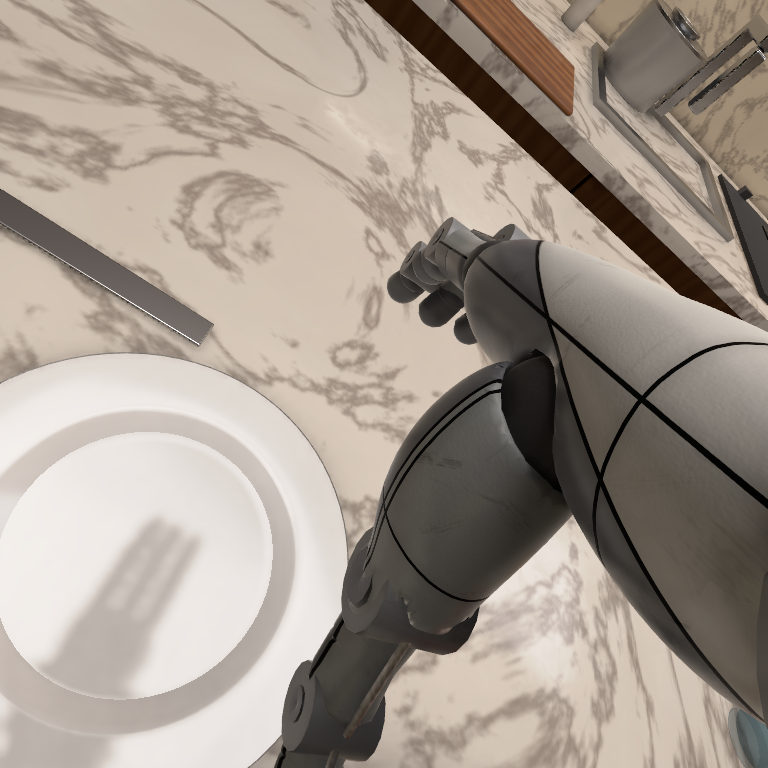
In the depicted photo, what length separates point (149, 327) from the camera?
0.409m

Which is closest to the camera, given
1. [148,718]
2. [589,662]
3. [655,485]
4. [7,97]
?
[655,485]

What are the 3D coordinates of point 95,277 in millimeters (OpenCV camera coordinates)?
(-221, -82, 398)

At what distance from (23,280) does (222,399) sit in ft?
0.528

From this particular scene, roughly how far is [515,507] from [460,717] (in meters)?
0.410

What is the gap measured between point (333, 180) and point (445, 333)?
0.231 meters

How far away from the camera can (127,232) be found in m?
0.436

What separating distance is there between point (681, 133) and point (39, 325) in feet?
6.662

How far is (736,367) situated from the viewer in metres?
0.063

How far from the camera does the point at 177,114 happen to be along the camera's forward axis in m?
0.531

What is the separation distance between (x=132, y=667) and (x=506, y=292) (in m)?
0.320

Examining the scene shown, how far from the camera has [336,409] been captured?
47.9cm

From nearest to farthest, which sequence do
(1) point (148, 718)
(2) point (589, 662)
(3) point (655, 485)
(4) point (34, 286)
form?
(3) point (655, 485) → (1) point (148, 718) → (4) point (34, 286) → (2) point (589, 662)

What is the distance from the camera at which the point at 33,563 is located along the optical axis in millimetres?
298

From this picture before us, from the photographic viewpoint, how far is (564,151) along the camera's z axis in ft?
4.270

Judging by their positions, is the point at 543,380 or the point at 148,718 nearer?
the point at 543,380

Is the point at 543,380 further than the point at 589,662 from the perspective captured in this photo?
No

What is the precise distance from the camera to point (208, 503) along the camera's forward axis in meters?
0.370

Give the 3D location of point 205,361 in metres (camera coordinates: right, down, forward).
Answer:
(-0.146, -0.018, 0.424)

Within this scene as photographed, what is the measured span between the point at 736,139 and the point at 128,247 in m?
2.267

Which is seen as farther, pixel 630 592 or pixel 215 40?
pixel 215 40

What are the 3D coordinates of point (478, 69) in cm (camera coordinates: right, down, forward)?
(22.2, -73.7, 121.6)

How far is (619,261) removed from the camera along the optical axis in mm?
1058
